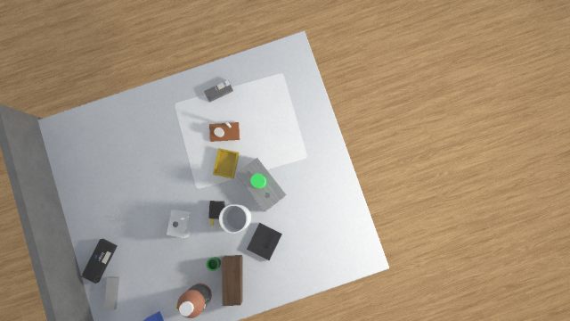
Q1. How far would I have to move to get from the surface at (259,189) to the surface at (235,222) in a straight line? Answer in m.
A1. 0.113 meters.

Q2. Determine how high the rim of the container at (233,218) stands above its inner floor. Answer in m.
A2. 0.094 meters.

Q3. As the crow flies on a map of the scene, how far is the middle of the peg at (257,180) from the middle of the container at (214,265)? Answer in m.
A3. 0.242 meters.

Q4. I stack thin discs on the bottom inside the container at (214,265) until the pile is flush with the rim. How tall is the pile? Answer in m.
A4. 0.029 meters.

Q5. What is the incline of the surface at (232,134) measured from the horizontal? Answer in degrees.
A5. 0°.

